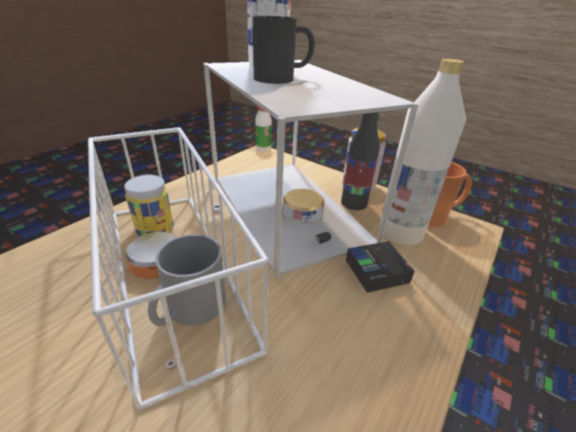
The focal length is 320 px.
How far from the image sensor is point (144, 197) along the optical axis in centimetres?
53.6

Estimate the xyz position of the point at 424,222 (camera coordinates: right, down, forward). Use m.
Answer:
(0.248, 0.012, 0.582)

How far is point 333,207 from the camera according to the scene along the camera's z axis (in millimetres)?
692

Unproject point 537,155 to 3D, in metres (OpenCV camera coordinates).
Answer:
(1.820, -0.443, 2.334)

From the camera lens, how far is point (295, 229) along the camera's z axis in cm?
62.2

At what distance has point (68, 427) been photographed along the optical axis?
0.332m

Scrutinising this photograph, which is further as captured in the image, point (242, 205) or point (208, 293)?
point (242, 205)

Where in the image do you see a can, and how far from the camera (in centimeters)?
[303, 205], 62.8 centimeters

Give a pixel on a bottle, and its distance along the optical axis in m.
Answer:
[263, 130], 0.897 m

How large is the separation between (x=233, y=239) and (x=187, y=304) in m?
0.103

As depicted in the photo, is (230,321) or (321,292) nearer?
(230,321)

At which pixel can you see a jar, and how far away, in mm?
(148, 204), 543 mm

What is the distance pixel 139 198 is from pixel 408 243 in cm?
48.8

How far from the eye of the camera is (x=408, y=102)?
46.1cm

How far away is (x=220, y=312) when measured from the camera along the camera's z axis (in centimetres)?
32.5

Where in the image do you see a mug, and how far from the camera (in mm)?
(277, 49), 490 mm

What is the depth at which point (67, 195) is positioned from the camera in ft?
6.343

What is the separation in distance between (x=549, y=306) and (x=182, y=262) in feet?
5.256

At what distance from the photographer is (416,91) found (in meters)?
2.610

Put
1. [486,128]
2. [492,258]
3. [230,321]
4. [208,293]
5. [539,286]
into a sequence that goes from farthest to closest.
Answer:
1. [486,128]
2. [539,286]
3. [492,258]
4. [230,321]
5. [208,293]

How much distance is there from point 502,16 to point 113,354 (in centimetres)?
280.5
